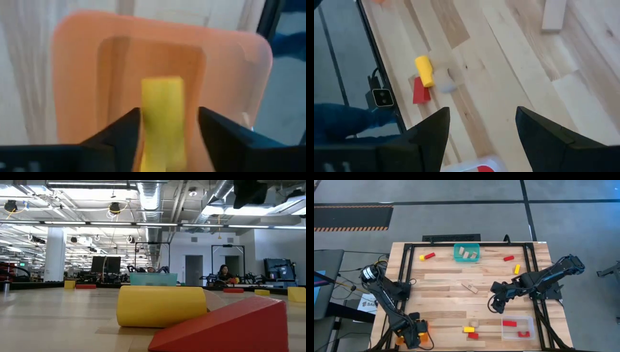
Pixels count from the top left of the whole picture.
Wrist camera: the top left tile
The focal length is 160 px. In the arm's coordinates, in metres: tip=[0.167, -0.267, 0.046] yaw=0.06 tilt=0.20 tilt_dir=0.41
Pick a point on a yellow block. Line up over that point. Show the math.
Yellow block: at (162, 119)
Spot straight below the gripper: (168, 114)
Error right in the image ≈ -0.007 m
Error up in the image ≈ 0.003 m
Image right, in the arm's axes = (cos(yaw), sin(yaw)) = (cos(0.06), sin(0.06)) = (0.998, 0.060)
Image up, in the arm's axes = (-sin(yaw), cos(yaw)) = (-0.060, 0.998)
Move = error right × image right + error up × image up = -0.007 × (0.998, 0.060) + 0.003 × (-0.060, 0.998) = (-0.007, 0.003) m
New position = tip + move = (0.167, -0.267) + (-0.007, 0.003) = (0.160, -0.264) m
Distance to move = √((-0.007)² + 0.003²) = 0.008 m
Lined up to begin with (within 0.02 m)? 0.008 < 0.02, so yes
